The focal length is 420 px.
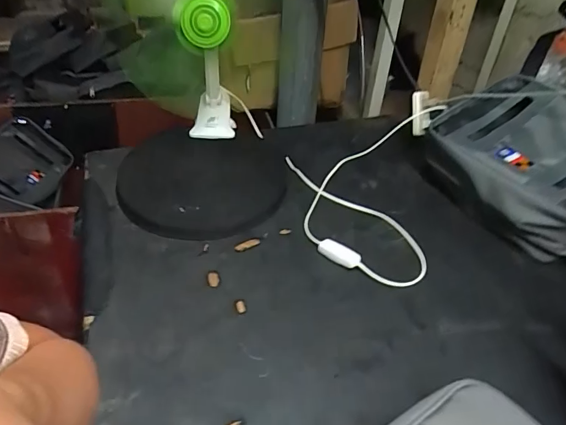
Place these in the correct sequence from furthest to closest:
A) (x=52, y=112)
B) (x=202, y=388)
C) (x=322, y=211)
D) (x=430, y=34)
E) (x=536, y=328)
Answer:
(x=52, y=112) > (x=430, y=34) > (x=322, y=211) > (x=536, y=328) > (x=202, y=388)

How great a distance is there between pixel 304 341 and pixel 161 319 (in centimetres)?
16.8

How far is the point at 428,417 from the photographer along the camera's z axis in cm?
35.4

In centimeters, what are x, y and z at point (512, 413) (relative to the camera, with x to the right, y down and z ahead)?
(18.5, 16.3, 36.5)

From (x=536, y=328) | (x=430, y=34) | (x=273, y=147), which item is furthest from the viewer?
(x=430, y=34)

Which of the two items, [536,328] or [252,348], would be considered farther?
[536,328]

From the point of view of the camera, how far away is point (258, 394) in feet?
1.41

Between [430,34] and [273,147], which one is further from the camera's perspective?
[430,34]

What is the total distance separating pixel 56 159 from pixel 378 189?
3.272ft

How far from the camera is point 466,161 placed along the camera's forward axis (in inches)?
25.06

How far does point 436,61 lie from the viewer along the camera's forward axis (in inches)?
43.44

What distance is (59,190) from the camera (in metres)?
1.22

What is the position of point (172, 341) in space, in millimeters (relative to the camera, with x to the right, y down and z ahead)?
(-124, 143, 463)

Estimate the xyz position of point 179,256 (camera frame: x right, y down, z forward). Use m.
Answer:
(-0.145, 0.061, 0.573)

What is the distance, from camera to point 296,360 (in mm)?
471

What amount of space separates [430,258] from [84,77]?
4.438 feet

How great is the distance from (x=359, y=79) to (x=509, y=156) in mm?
858

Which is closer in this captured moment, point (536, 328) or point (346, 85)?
point (536, 328)

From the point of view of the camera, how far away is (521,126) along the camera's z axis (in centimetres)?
68.9

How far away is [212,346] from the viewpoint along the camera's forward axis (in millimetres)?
466

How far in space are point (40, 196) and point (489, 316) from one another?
1.16 m

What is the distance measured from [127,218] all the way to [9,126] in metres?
0.89

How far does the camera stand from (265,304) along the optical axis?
525mm
